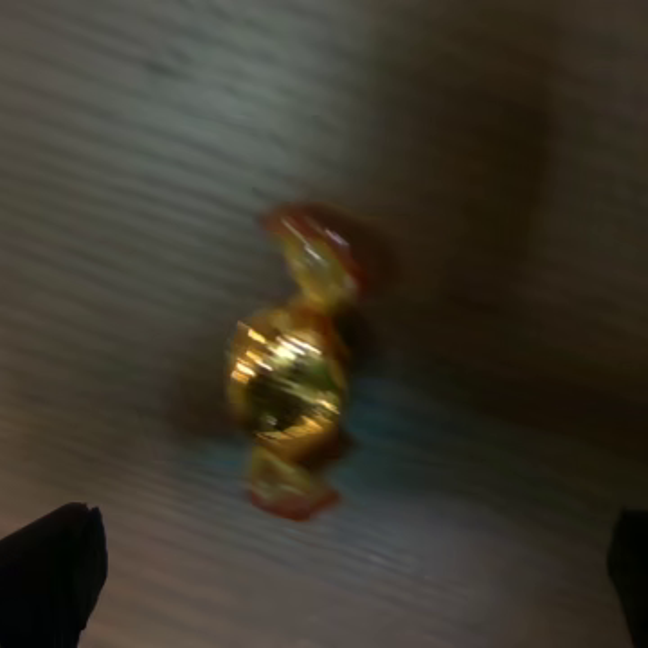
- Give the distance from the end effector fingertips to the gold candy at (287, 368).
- Looks like 27 millimetres.
